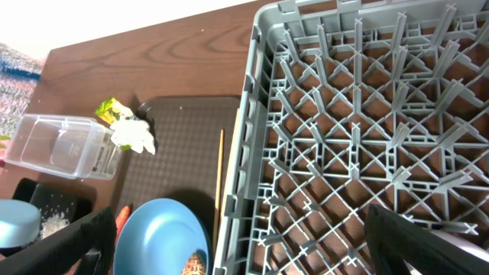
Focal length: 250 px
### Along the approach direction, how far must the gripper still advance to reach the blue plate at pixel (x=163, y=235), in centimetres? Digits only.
28.4

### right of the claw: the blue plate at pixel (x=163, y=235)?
no

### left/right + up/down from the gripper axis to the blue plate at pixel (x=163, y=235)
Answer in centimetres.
left 15.4, down 30.5

